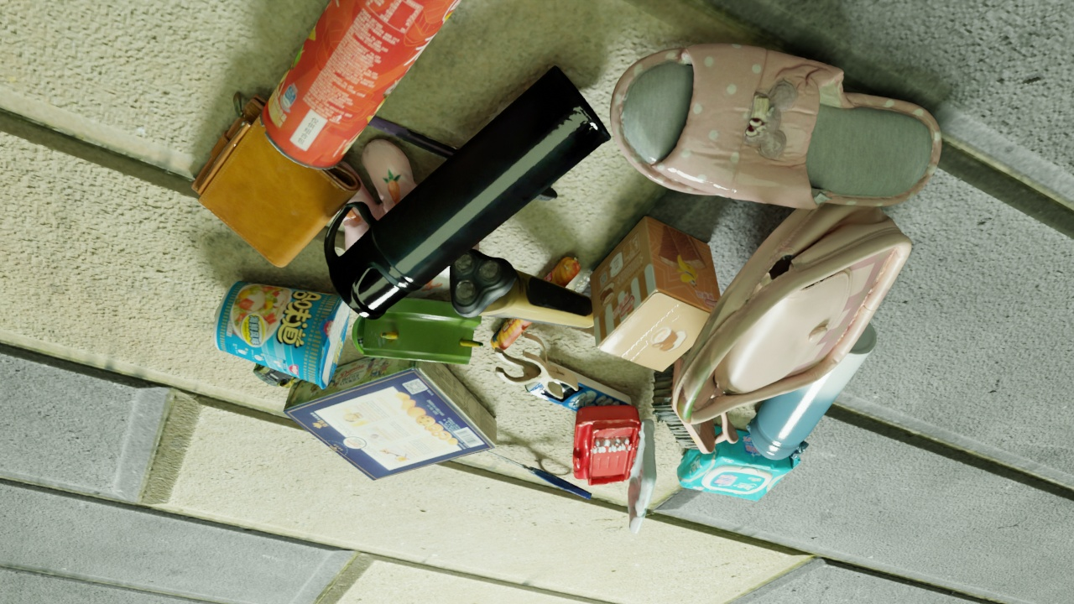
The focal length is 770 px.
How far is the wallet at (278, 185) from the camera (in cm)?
63.6
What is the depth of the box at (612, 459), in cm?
92.4
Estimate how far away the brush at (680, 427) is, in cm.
88.5
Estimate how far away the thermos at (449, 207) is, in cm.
60.2
